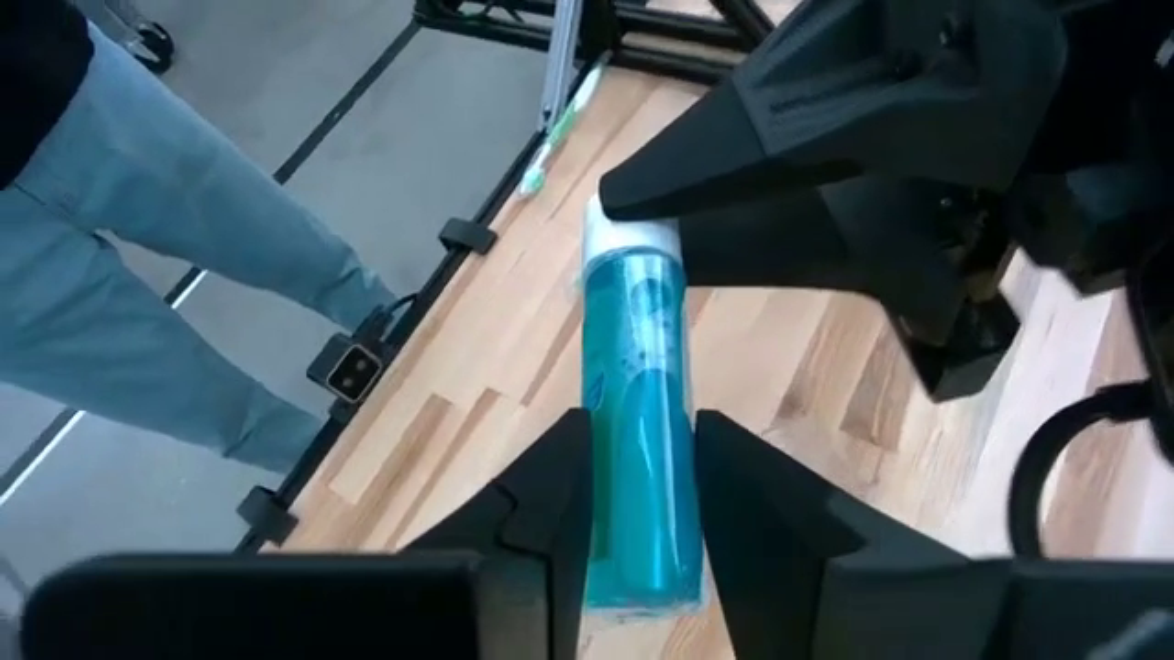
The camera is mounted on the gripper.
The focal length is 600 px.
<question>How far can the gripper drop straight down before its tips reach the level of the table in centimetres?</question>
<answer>33.6 centimetres</answer>
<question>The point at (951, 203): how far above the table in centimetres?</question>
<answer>31.3 centimetres</answer>
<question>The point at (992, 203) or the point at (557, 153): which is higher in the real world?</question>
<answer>The point at (992, 203)</answer>
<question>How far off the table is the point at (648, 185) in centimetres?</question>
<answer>34.3 centimetres</answer>
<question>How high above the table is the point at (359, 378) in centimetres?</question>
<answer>2.2 centimetres</answer>
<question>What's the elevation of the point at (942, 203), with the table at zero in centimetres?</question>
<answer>31.2 centimetres</answer>
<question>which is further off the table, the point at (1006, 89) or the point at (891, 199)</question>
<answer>The point at (1006, 89)</answer>
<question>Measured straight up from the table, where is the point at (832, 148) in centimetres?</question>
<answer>35.0 centimetres</answer>
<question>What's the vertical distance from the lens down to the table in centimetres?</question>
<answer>44.1 centimetres</answer>
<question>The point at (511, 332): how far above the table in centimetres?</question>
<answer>0.0 centimetres</answer>
